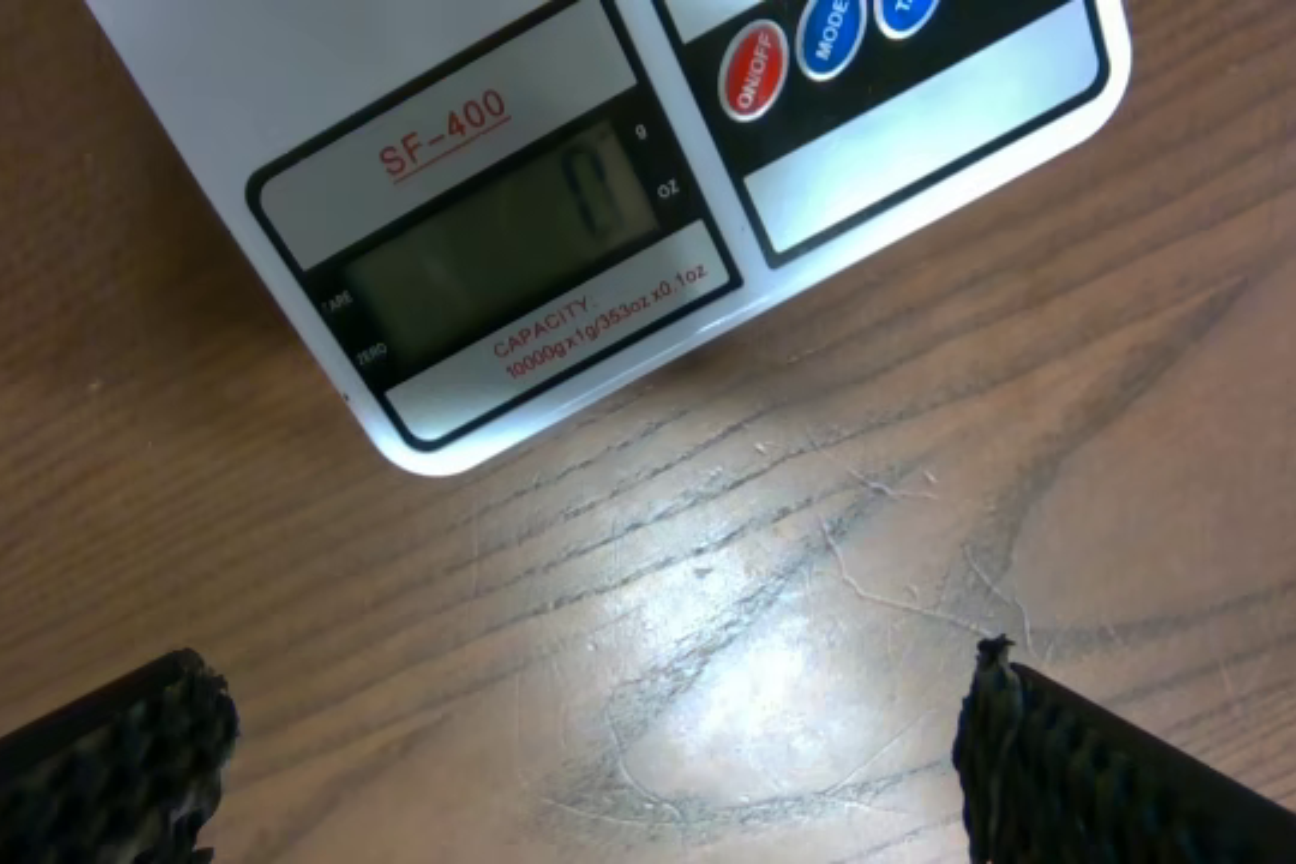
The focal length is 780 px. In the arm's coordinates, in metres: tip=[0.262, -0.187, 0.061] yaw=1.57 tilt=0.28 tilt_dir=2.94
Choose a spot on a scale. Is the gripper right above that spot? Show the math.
Scale: at (529, 183)
Spot straight below the gripper: (576, 527)
Gap right in the picture ≈ -0.008 m
Gap up in the picture ≈ 0.068 m
Picture right, in the arm's axes = (cos(yaw), sin(yaw)) = (cos(1.57), sin(1.57)) = (0.001, 1.000)
Picture up, in the arm's axes = (-sin(yaw), cos(yaw)) = (-1.000, 0.001)
Move = gap right · picture right + gap up · picture up = -0.008 · (0.001, 1.000) + 0.068 · (-1.000, 0.001) = (-0.068, -0.008) m
New position = tip + move = (0.262, -0.187) + (-0.068, -0.008) = (0.194, -0.195) m
Distance to move = √((-0.068)² + (-0.008)²) = 0.068 m
Lined up (within 0.02 m)? 0.068 ≥ 0.02, so no
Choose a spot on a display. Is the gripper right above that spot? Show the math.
Display: at (469, 267)
Spot straight below the gripper: (576, 527)
Gap right in the picture ≈ -0.019 m
Gap up in the picture ≈ 0.054 m
Picture right, in the arm's axes = (cos(yaw), sin(yaw)) = (cos(1.57), sin(1.57)) = (0.001, 1.000)
Picture up, in the arm's axes = (-sin(yaw), cos(yaw)) = (-1.000, 0.001)
Move = gap right · picture right + gap up · picture up = -0.019 · (0.001, 1.000) + 0.054 · (-1.000, 0.001) = (-0.054, -0.019) m
New position = tip + move = (0.262, -0.187) + (-0.054, -0.019) = (0.208, -0.206) m
Distance to move = √((-0.054)² + (-0.019)²) = 0.057 m
Lined up (within 0.02 m)? 0.057 ≥ 0.02, so no
